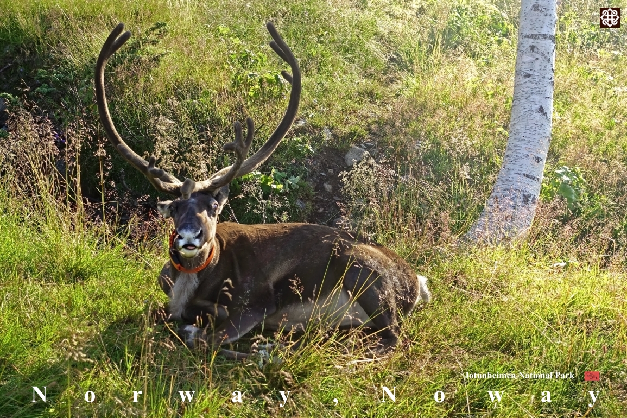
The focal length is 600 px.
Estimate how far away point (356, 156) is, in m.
8.125
